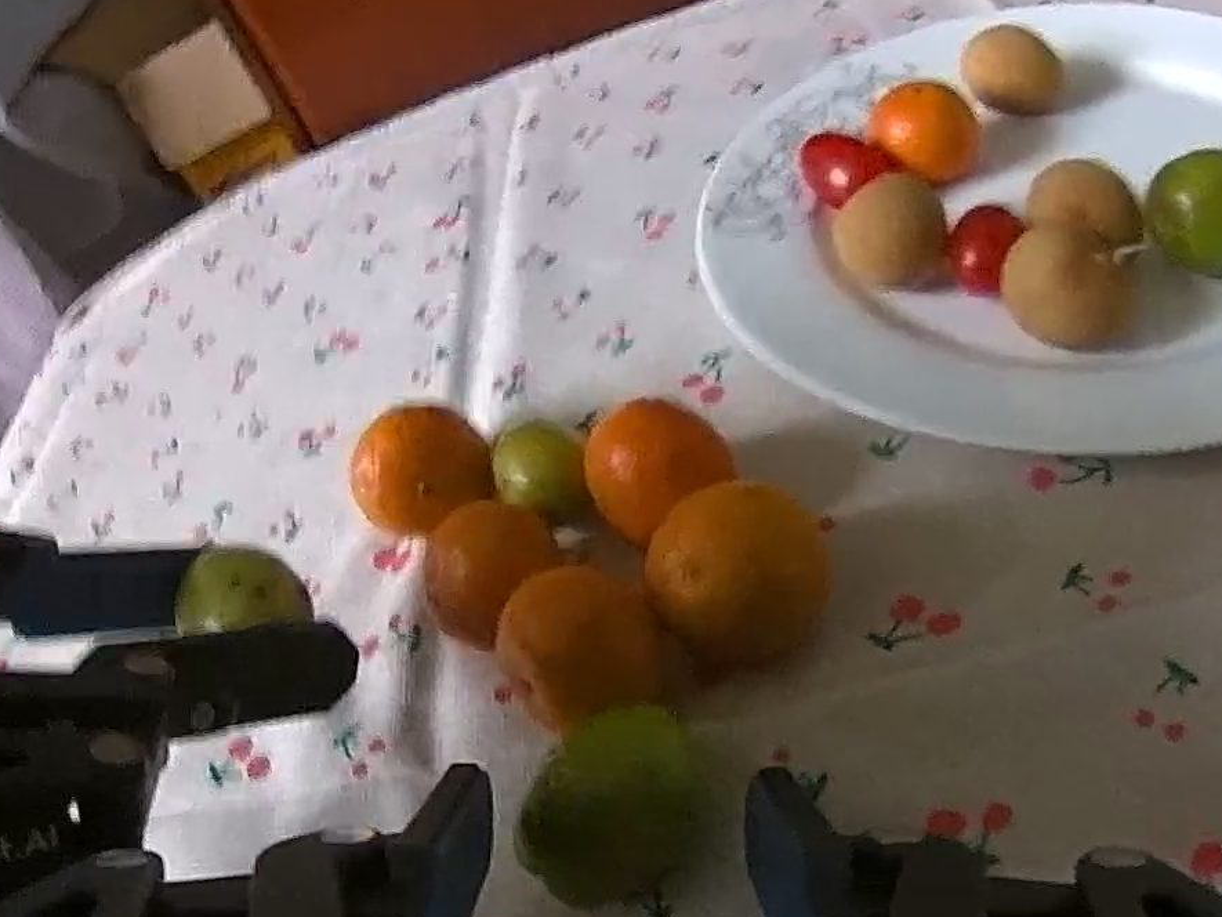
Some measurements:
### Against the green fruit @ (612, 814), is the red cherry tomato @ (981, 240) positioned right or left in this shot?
right

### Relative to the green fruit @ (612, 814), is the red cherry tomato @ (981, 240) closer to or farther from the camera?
farther

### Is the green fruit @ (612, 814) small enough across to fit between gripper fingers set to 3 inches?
yep

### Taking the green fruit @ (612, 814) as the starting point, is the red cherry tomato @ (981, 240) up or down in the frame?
up

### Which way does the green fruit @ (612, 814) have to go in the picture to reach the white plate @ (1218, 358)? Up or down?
up

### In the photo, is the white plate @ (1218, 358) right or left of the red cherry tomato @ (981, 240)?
right

